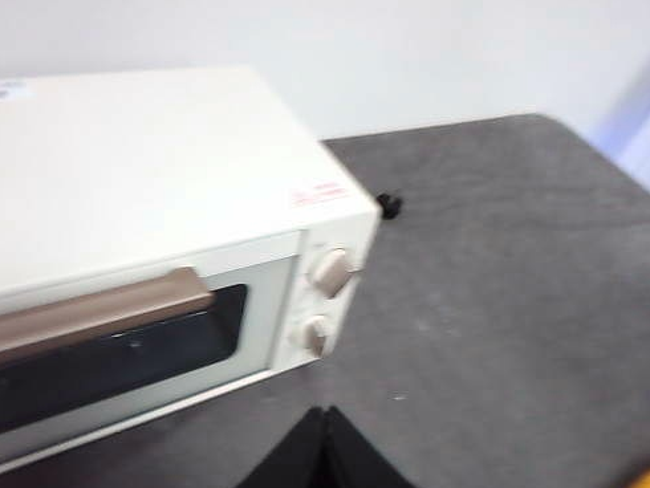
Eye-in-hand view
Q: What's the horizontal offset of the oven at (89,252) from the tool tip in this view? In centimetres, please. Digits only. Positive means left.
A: 13.1
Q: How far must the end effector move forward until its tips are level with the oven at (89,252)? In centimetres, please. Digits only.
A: 22.0
